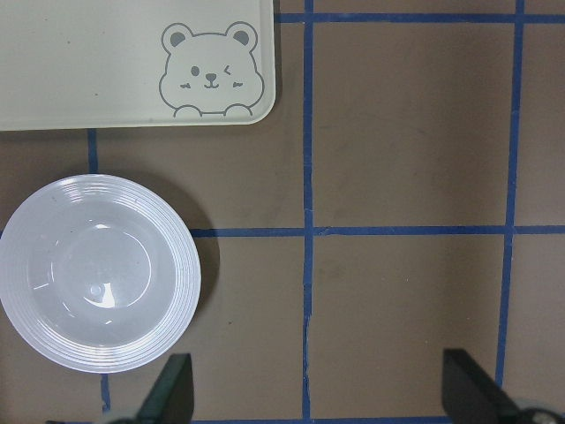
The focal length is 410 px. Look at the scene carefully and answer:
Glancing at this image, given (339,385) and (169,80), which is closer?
(169,80)

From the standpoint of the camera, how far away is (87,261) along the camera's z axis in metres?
0.47

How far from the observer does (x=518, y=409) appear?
113 mm

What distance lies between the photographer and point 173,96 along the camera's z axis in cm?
45.4

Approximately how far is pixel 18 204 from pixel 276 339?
339mm

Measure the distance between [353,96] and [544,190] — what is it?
24.9 cm

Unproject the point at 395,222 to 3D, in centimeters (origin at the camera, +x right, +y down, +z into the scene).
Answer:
(12.9, 1.2, 48.0)

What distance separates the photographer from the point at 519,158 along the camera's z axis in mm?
473

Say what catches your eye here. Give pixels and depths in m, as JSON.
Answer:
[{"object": "plate", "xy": [97, 284], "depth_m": 0.476}]

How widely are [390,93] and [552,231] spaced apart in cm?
25.4

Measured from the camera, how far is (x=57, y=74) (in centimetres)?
44.9

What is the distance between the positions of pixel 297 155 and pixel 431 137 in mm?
153

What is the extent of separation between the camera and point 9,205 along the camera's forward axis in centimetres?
47.1

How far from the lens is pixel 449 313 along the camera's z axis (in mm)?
496

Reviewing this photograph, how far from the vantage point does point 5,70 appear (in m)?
0.45

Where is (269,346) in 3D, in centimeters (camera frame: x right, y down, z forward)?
(-1.8, 16.3, 49.7)
